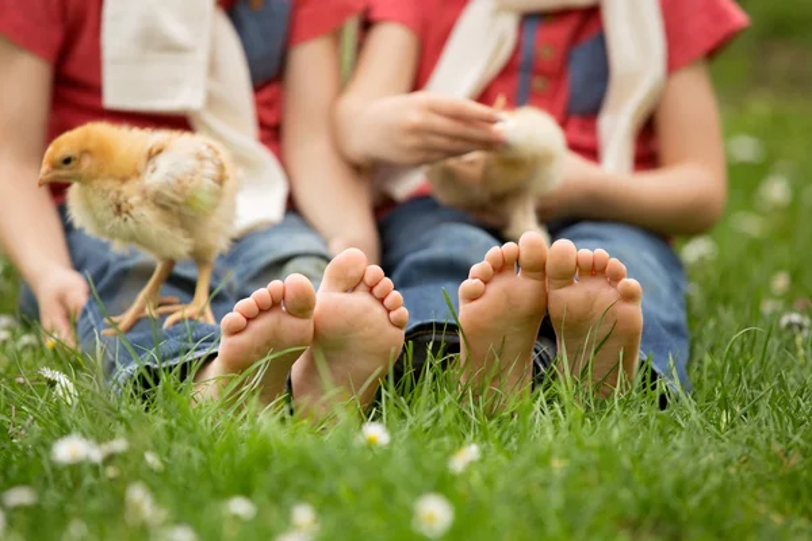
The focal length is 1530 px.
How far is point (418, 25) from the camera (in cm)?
148.7
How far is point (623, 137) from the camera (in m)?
1.456
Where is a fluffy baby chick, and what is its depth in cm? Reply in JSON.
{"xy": [150, 203], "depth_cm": 114.3}
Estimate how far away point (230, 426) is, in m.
1.026
